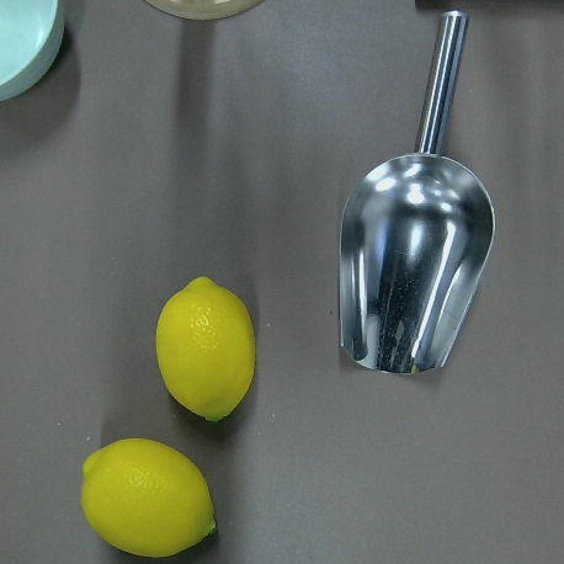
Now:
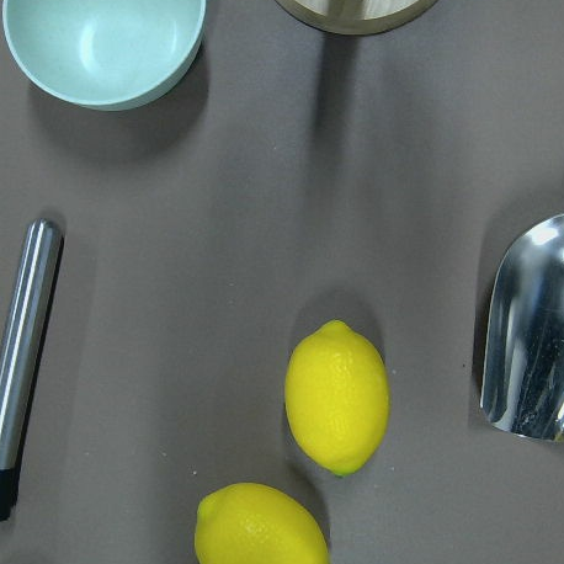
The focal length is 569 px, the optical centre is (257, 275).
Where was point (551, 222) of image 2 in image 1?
[387, 168]
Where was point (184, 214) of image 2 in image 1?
[63, 196]
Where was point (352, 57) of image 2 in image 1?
[210, 39]
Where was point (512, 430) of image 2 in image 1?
[377, 367]
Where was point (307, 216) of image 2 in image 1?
[178, 187]
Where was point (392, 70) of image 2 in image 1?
[246, 48]
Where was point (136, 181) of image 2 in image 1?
[17, 169]
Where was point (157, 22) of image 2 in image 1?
[26, 21]
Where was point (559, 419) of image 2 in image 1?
[415, 351]
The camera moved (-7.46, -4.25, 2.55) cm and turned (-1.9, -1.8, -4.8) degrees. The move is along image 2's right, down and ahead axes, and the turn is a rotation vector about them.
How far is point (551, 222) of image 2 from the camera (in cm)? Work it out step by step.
Same point in image 1: (387, 168)
Lens distortion: small
Corrected for the turn = (387, 168) rotated by (1.9, 1.8, 4.8) degrees = (416, 160)
Disparity in x = 416 - 551 = -135 px
Pixels from centre = 416 - 257 = 159 px
Depth = (focal length × move right - pixels from centre × move ahead) / disparity = (569 × (-7.46) - 159 × 2.55) / (-135) = (-4244.74 - 405.45) / (-135) = -4650.19 / (-135) = 34.4 cm
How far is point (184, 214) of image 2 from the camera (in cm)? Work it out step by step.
Same point in image 1: (63, 196)
Lens distortion: small
Corrected for the turn = (63, 196) rotated by (1.9, 1.8, 4.8) degrees = (90, 162)
Disparity in x = 90 - 184 = -94 px
Pixels from centre = 90 - 257 = -167 px
Depth = (focal length × move right - pixels from centre × move ahead) / disparity = (569 × (-7.46) - (-167) × 2.55) / (-94) = (-4244.74 - (-425.85)) / (-94) = -3818.89 / (-94) = 40.6 cm
